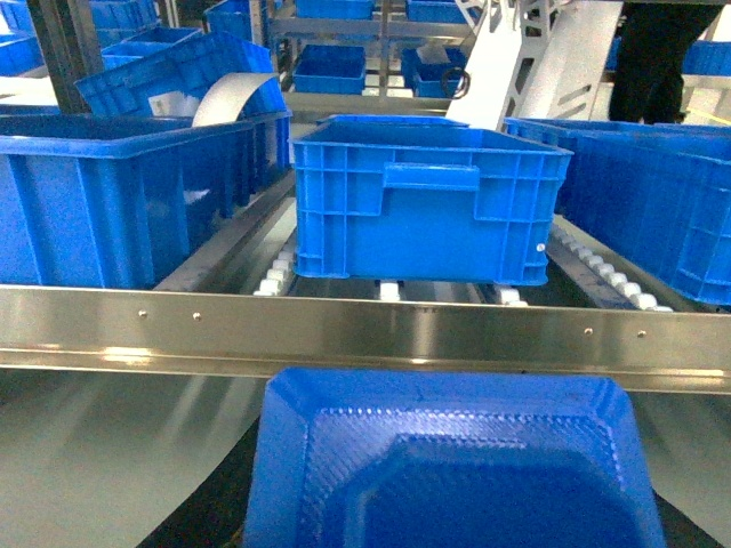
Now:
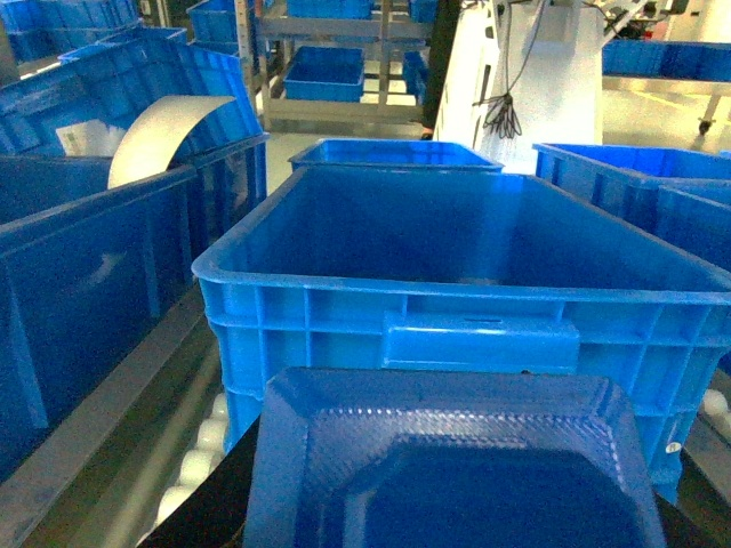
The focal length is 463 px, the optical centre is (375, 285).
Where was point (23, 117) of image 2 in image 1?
[128, 88]
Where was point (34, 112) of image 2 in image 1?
[136, 85]
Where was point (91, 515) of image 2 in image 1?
[223, 289]
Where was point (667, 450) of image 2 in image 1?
[537, 249]
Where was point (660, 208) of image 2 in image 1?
[578, 149]
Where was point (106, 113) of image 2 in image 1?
[185, 86]
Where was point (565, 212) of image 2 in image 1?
[504, 145]
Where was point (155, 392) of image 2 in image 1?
[244, 245]
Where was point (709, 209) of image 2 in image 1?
[601, 143]
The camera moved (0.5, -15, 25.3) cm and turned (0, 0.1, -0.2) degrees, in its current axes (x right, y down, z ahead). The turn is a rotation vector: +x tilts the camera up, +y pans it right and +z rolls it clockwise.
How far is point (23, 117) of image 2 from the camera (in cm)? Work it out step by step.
In image 1: (128, 88)
Lens distortion: small
With the camera's turn undone = (128, 88) rotated by (0, -0.1, 0.2) degrees = (128, 87)
Disparity in x = 128 − 23 = 105 px
Pixels from centre = 128 − 375 = -247 px
Depth = (focal length × move right − pixels from centre × move ahead) / disparity = (463 × 0.5 − (-247) × 25.3) / 105 = (231.5 − (-6249.1)) / 105 = 6480.6 / 105 = 61.7 cm
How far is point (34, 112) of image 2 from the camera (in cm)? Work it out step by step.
In image 1: (136, 85)
Lens distortion: small
With the camera's turn undone = (136, 85) rotated by (0, -0.1, 0.2) degrees = (136, 84)
Disparity in x = 136 − 34 = 102 px
Pixels from centre = 136 − 375 = -239 px
Depth = (focal length × move right − pixels from centre × move ahead) / disparity = (463 × 0.5 − (-239) × 25.3) / 102 = (231.5 − (-6046.7)) / 102 = 6278.2 / 102 = 61.6 cm
